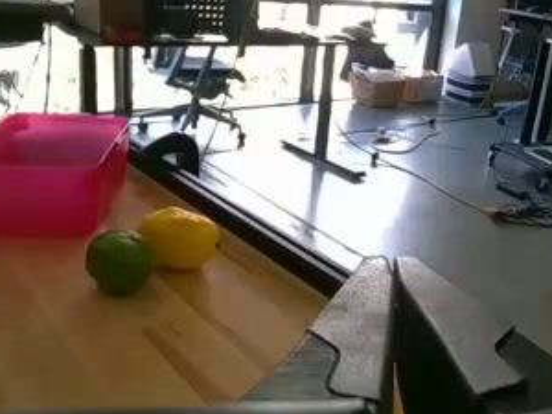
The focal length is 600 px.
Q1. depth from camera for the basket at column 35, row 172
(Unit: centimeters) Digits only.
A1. 49.4

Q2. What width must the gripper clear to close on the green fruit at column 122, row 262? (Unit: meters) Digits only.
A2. 0.047

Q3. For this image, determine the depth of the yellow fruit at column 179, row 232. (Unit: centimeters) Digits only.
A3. 47.1

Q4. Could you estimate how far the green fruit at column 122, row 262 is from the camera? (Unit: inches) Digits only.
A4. 17.1

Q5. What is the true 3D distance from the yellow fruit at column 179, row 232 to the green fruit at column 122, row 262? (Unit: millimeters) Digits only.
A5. 52

